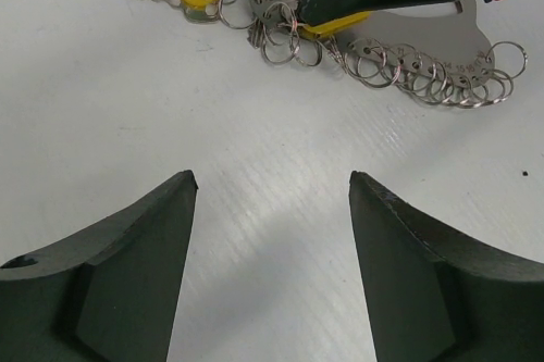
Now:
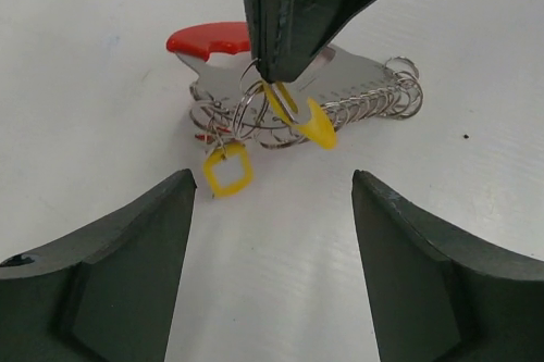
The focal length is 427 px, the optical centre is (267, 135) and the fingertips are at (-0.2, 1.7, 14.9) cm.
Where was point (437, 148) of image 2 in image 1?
[493, 165]
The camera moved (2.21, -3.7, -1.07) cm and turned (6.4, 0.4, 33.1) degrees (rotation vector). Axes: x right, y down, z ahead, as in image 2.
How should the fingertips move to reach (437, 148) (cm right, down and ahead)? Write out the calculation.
Match in image 1: (493, 165)
Lens distortion: small
Corrected for the turn = (493, 165) rotated by (-6.4, -0.4, -33.1) degrees = (482, 83)
Disparity in y = 83 - 148 = -65 px
Pixels from centre = 83 - 135 = -52 px
Depth = (focal length * move down - pixels from centre * move ahead) / disparity = (427 * (-3.7) - (-52) * (-1.07)) / (-65) = (-1579.9 - 55.64) / (-65) = -1635.54 / (-65) = 25.2 cm
Right of the camera ~ 10.2 cm
Down from the camera ~ 0.7 cm
From the fingertips = (right, down, depth) - fingertips = (10.2, 0.7, 25.2) - (-0.2, 1.7, 14.9) = (10.4, -1.0, 10.3) cm
Is that point where the fingertips would close? no
